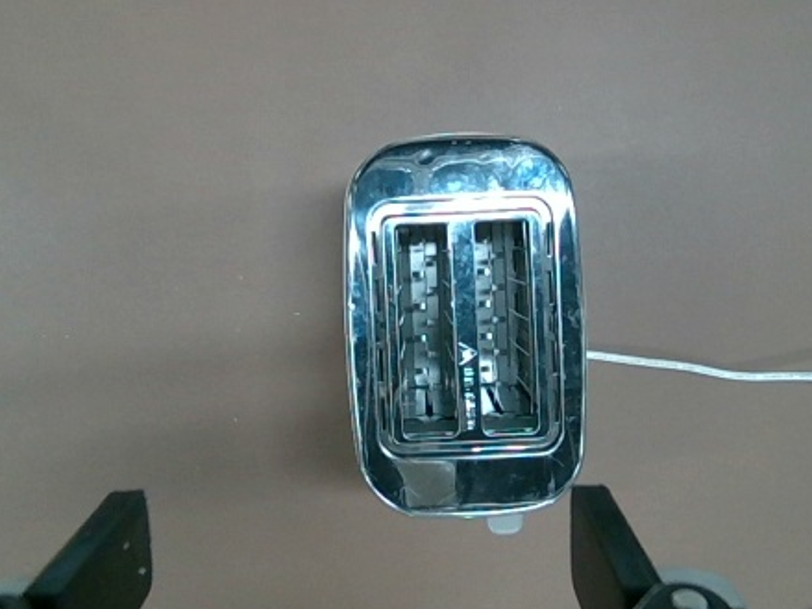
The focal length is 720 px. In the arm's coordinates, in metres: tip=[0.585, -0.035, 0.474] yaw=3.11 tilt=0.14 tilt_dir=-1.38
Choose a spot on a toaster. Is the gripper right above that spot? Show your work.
Toaster: pixel (463, 330)
Where the gripper would land: (402, 340)
Gap right in the image ≈ 0.040 m
Gap up in the image ≈ 0.006 m
Image right, in the arm's axes = (cos(yaw), sin(yaw)) = (cos(3.11), sin(3.11)) = (-1.000, 0.032)
Image up, in the arm's axes = (-sin(yaw), cos(yaw)) = (-0.032, -1.000)
Move = gap right × image right + gap up × image up = 0.040 × (-1.000, 0.032) + 0.006 × (-0.032, -1.000) = (-0.040, -0.005) m
Goal = tip + move = (0.585, -0.035) + (-0.040, -0.005) = (0.545, -0.040) m
Distance to move = √((-0.040)² + (-0.005)²) = 0.040 m
Lined up (within 0.02 m)? 0.040 ≥ 0.02, so no
